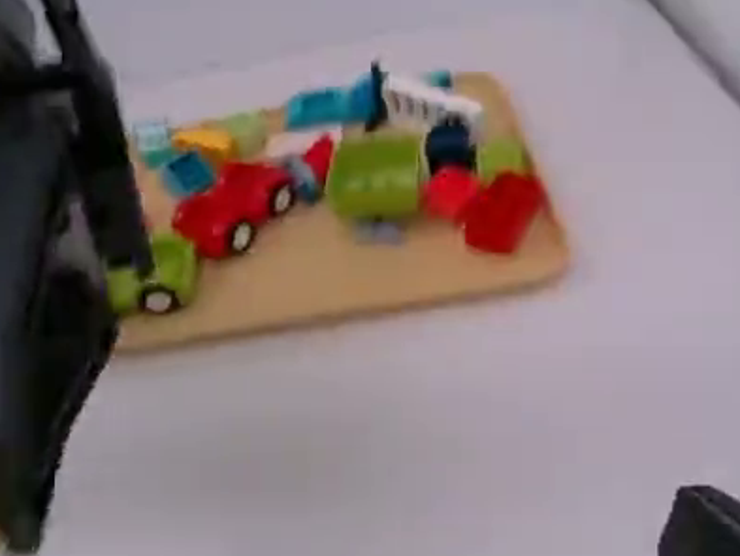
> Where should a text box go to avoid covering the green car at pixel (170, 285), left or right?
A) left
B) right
B) right
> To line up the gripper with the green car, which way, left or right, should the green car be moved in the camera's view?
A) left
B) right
B) right
